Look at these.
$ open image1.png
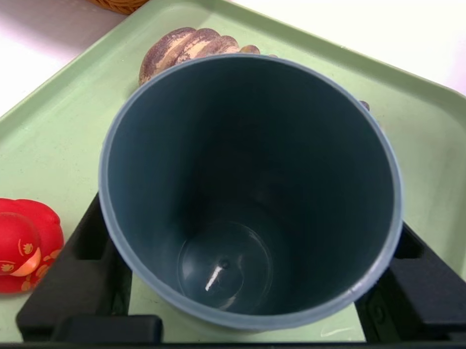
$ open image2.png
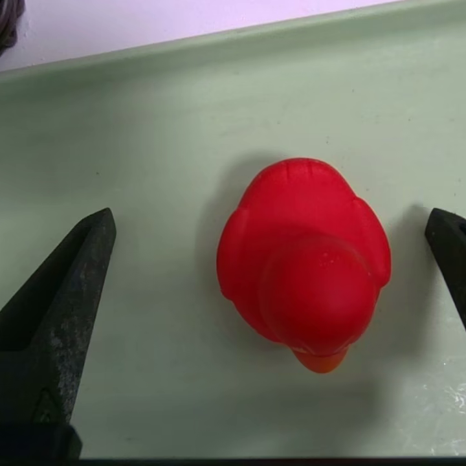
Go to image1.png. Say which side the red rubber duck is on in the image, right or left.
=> Left.
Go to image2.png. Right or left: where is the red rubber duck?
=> Right.
